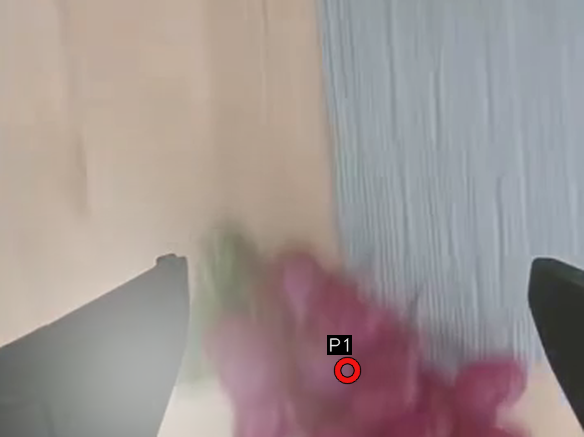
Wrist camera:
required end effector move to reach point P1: left 0.1 cm; down 5.9 cm; forward 4.3 cm
